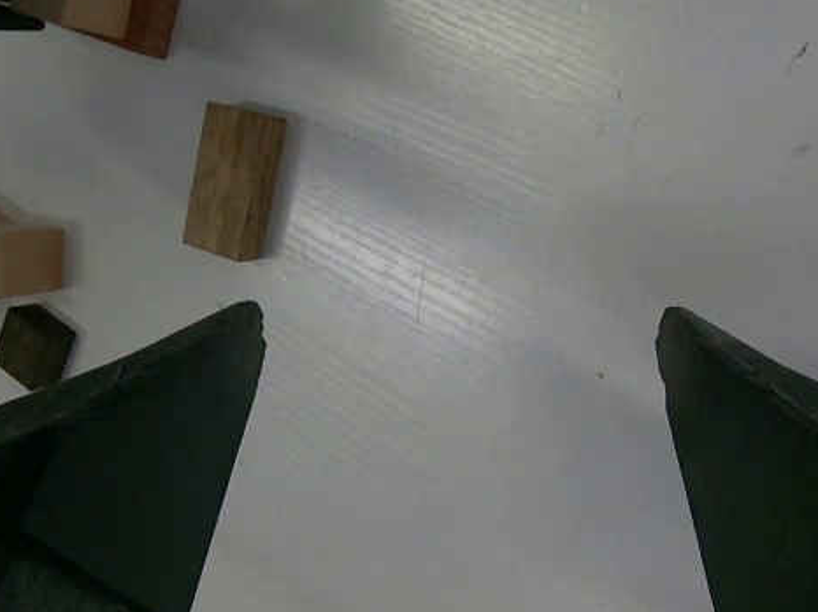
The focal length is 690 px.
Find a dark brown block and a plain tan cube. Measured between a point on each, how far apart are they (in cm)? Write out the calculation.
Dark brown block: at (34, 344), depth ≈ 31.4 cm
Plain tan cube: at (14, 260), depth ≈ 30.1 cm
Offset in the image plane ≈ 3.9 cm
Depth offset = 31.4 - 30.1 = 1.3 cm
Total distance = √(offset in the image plane² + depth offset²) = √(3.9² + 1.3²) = 4.1 cm
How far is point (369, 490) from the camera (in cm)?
27.4
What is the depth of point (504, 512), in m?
0.255
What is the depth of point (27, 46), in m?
0.322
